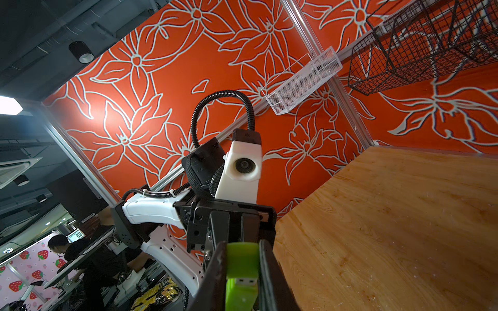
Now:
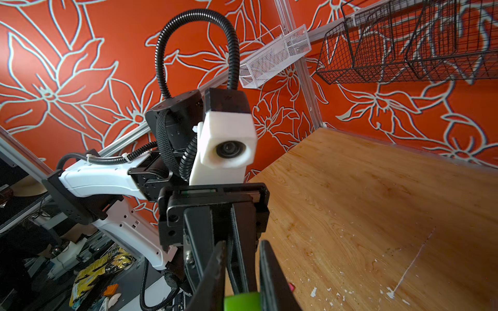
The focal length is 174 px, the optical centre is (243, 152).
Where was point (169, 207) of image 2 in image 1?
moved
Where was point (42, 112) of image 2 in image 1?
[120, 154]
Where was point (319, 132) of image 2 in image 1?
[370, 151]
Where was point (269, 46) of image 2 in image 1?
[298, 73]
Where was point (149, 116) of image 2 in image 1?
moved
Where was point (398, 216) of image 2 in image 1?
out of view
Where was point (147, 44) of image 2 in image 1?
[193, 92]
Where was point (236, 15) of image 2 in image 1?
[265, 54]
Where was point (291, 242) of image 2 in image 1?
[345, 281]
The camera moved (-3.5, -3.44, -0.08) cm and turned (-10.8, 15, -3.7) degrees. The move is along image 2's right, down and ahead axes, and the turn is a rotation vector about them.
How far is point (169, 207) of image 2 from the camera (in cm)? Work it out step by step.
Same point in image 1: it moved, so can't triangulate
Depth ≈ 14.4 cm
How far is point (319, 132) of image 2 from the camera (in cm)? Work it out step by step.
Same point in image 1: (370, 151)
Lens distortion: small
Without the rotation = (370, 151) rotated by (10.8, -15, 3.7) degrees = (312, 126)
Shift in x = 312 - 319 = -7 px, too small to triangulate
Depth ≈ 84.4 cm
